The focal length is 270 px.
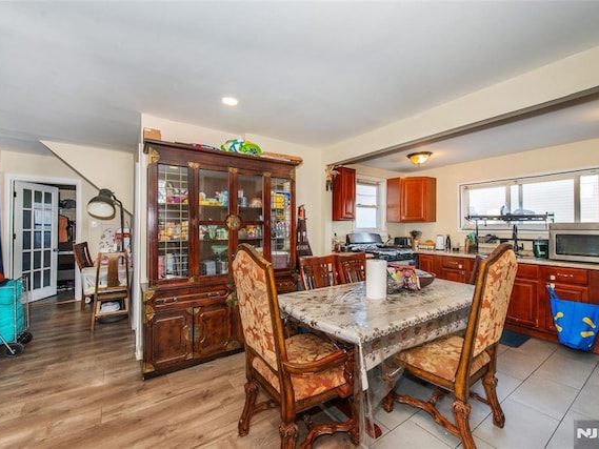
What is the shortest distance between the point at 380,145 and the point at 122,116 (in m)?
2.76

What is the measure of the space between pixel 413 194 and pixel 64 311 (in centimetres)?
587

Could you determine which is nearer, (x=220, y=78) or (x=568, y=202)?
(x=220, y=78)

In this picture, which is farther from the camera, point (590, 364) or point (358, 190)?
point (358, 190)

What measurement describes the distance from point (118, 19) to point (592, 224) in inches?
173

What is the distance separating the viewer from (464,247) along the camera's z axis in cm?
439

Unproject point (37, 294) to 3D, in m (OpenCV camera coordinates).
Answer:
(-4.38, 1.18, 4.67)

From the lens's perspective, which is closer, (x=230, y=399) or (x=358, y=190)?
(x=230, y=399)

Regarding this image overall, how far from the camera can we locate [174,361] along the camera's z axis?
2.46m

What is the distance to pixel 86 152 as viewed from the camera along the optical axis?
4.09m

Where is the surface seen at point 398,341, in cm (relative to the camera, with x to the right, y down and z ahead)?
(58, 68, 158)

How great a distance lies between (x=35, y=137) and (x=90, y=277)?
6.48 feet

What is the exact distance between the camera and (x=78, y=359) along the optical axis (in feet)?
8.95

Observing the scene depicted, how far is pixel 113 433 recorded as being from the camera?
1754mm

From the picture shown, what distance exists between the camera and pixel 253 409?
1720mm

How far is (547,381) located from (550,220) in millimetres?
2361

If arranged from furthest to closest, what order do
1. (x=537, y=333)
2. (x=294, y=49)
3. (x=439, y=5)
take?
(x=537, y=333)
(x=294, y=49)
(x=439, y=5)

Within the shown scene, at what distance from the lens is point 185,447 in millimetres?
1634

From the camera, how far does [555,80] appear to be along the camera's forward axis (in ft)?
6.00

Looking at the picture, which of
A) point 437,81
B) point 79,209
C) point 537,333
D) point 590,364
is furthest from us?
point 79,209

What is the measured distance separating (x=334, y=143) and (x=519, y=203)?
2.86m

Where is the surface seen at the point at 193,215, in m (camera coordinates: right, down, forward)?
(-1.00, -0.09, 2.61)

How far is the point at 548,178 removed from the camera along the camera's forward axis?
3.63m
